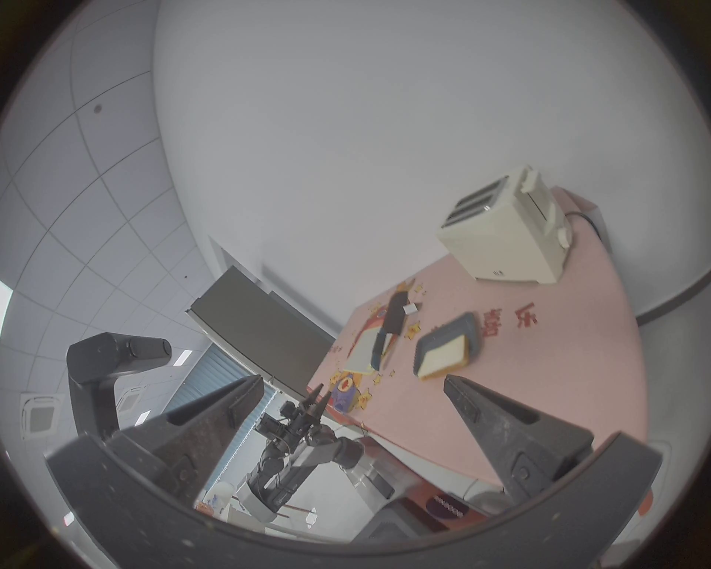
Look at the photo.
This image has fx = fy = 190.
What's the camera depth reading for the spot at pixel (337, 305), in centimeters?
about 139.0 centimetres
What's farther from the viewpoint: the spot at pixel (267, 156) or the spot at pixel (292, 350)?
the spot at pixel (292, 350)
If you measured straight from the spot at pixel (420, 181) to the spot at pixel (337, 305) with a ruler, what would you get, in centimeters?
about 104.2 centimetres
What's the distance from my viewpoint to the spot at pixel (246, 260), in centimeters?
about 169.8 centimetres
